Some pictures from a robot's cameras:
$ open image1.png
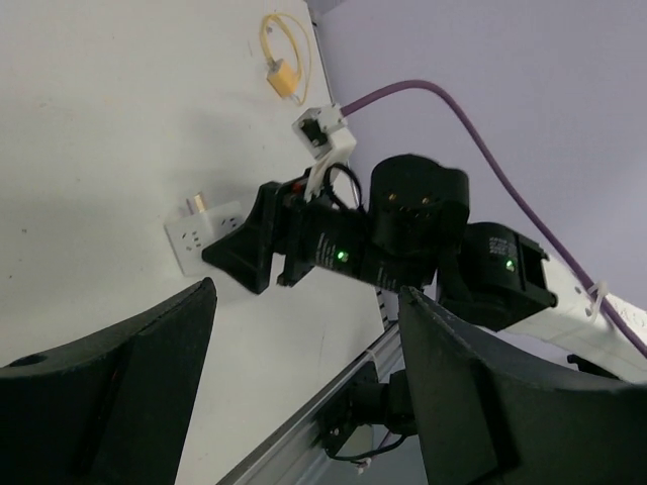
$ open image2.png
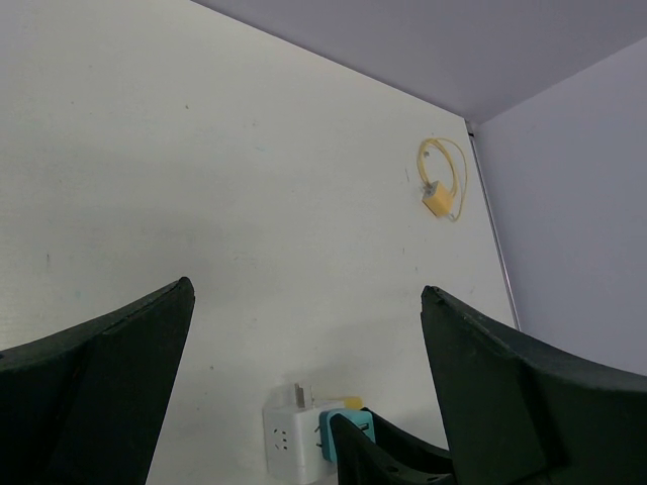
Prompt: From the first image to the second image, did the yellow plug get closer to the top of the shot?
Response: no

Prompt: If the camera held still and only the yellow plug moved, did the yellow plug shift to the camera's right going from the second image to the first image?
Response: no

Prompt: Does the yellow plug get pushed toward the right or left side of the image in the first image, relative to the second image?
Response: left

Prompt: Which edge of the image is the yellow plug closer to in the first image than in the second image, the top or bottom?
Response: top

